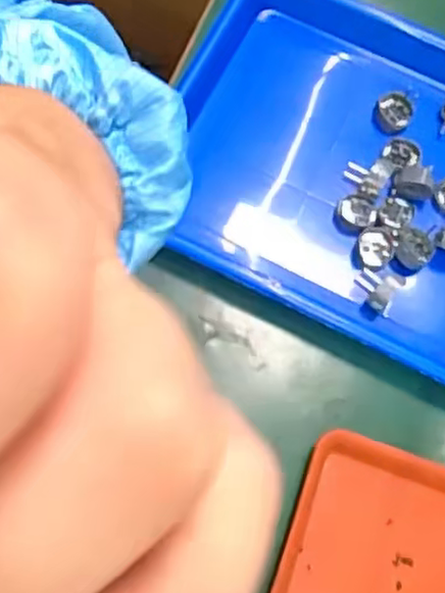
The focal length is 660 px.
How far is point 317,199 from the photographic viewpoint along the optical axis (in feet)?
1.700

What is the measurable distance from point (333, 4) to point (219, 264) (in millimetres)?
242

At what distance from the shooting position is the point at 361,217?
50.5cm

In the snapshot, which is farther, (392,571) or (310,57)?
(310,57)

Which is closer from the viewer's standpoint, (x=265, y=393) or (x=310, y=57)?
(x=265, y=393)

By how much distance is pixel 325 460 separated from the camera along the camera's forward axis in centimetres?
44.6

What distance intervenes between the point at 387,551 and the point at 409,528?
0.072 ft

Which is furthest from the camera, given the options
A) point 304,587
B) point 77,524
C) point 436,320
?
point 436,320

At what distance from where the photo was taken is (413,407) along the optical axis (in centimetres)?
48.2

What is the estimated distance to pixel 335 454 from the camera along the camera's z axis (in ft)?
1.466

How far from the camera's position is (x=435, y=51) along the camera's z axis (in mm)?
551

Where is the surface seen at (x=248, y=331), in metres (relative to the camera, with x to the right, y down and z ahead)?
(0.018, 0.026, 0.486)

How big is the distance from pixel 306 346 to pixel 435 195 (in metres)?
0.149

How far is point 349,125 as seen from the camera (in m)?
0.546

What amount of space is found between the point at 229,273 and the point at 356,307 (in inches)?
3.82

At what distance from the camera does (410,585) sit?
0.434m

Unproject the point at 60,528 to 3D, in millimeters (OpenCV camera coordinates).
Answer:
(-13, 19, 53)

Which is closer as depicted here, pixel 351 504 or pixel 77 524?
pixel 77 524

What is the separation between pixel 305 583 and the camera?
1.395 feet

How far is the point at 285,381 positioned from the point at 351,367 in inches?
2.07

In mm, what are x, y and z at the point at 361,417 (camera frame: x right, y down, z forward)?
(97, 86, 471)

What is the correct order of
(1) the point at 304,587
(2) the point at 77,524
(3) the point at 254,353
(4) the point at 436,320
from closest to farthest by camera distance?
(2) the point at 77,524
(1) the point at 304,587
(3) the point at 254,353
(4) the point at 436,320

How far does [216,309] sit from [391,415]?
5.69 inches
